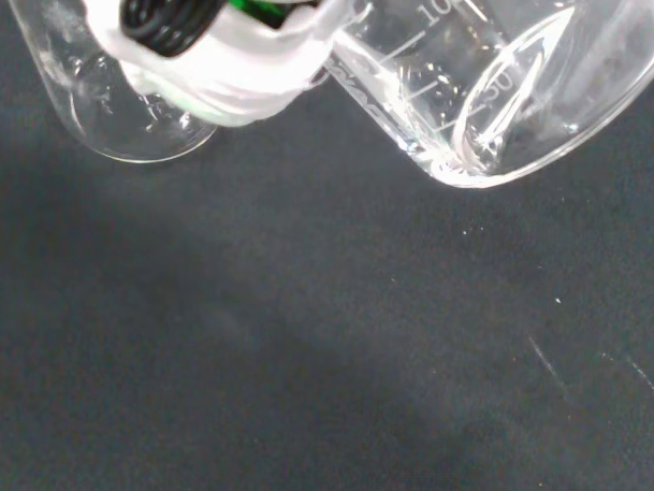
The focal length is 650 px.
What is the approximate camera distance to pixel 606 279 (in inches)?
9.80

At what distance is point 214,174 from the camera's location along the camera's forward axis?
24.6 cm

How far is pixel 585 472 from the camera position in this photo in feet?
0.713

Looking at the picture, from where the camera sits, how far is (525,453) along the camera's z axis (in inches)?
8.54

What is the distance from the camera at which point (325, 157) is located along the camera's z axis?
0.838 ft

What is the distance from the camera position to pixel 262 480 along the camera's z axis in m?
0.203

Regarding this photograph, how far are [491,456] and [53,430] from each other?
0.452ft

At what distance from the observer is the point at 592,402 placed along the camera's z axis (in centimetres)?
22.8

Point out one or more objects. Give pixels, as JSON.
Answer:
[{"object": "graduated held beaker", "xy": [494, 86]}]

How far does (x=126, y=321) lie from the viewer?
0.218m

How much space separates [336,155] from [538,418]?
12.1 cm

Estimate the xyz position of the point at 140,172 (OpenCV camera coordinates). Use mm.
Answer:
(-68, -27, 242)

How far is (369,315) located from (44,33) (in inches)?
5.25

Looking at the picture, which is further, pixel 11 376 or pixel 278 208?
pixel 278 208

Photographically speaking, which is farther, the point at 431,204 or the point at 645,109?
the point at 645,109

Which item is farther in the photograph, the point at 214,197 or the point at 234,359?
the point at 214,197

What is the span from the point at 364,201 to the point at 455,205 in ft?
0.118

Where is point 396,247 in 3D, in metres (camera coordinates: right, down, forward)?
(0.026, 0.001, 0.243)
